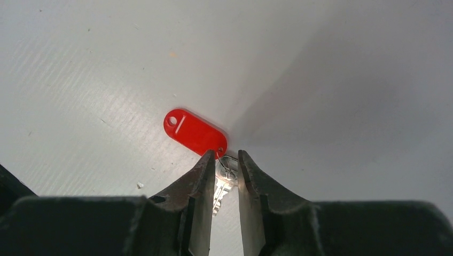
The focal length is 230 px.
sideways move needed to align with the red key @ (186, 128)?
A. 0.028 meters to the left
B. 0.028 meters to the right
A.

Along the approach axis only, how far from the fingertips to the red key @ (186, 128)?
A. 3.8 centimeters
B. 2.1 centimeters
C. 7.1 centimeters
B.

